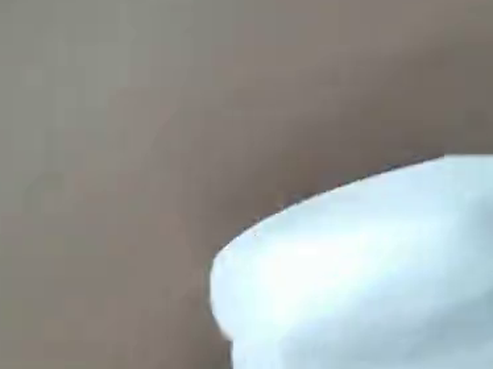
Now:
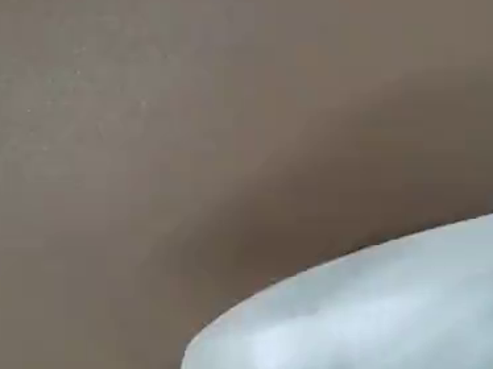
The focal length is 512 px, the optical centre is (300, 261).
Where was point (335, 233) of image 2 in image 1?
[329, 175]
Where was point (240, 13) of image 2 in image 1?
[254, 1]
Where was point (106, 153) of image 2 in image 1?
[152, 113]
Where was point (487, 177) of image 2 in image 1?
[448, 130]
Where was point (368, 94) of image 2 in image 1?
[355, 65]
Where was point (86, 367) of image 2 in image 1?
[139, 279]
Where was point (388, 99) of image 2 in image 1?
[370, 69]
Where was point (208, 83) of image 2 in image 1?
[230, 57]
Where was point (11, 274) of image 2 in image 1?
[81, 208]
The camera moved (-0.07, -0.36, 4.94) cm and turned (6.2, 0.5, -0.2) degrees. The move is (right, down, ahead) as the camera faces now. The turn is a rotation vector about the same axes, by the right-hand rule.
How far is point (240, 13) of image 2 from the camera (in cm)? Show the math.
In image 1: (254, 1)
Lens distortion: small
Corrected for the turn = (254, 1) rotated by (-6.2, -0.5, 0.2) degrees = (253, 67)
Disparity in y = 67 - 13 = 54 px
Pixels from centre = 67 - 261 = -194 px
Depth = (focal length * move down - pixels from centre * move ahead) / disparity = (512 * (-0.36) - (-194) * 4.94) / 54 = (-184.32 - (-958.36)) / 54 = 774.04 / 54 = 14.3 cm
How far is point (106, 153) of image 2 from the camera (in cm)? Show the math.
In image 1: (152, 113)
Lens distortion: small
Corrected for the turn = (152, 113) rotated by (-6.2, -0.5, 0.2) degrees = (151, 171)
Disparity in x = 151 - 106 = 45 px
Pixels from centre = 151 - 300 = -149 px
Depth = (focal length * move right - pixels from centre * move ahead) / disparity = (512 * (-0.07) - (-149) * 4.94) / 45 = (-35.84 - (-736.06)) / 45 = 700.22 / 45 = 15.6 cm
